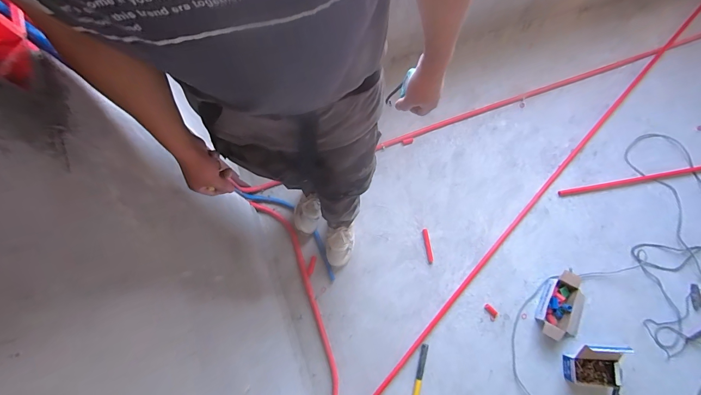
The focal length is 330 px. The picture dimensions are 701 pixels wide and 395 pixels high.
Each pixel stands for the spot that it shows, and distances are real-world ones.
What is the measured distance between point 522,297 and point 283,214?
3.550ft

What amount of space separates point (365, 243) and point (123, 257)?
1041mm

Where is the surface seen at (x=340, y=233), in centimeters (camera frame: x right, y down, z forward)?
(-3.9, 14.5, 130.8)

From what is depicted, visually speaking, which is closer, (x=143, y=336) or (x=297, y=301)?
(x=143, y=336)

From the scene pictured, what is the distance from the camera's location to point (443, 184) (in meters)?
1.479

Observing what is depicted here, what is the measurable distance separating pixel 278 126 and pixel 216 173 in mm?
194

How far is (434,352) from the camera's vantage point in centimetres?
133.2

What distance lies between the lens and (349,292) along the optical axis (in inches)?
53.45

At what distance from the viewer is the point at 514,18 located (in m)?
1.602

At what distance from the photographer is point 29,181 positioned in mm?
328

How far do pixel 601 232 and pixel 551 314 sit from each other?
18.11 inches

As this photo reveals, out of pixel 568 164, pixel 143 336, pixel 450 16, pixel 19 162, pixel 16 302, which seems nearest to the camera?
pixel 16 302

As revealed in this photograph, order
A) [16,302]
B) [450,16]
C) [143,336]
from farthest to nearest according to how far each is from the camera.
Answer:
[450,16]
[143,336]
[16,302]

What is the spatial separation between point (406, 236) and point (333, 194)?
70.1 cm

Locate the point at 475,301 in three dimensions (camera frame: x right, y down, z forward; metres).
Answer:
(0.534, 0.442, 1.368)

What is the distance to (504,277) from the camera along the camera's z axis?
4.587ft

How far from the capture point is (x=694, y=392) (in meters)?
1.303

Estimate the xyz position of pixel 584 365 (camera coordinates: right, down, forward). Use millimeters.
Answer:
(932, 669, 1269)

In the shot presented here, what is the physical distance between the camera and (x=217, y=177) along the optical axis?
635 mm

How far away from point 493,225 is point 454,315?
16.79 inches

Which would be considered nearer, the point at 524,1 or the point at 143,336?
the point at 143,336

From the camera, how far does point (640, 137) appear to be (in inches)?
64.80

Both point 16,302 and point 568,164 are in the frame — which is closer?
point 16,302
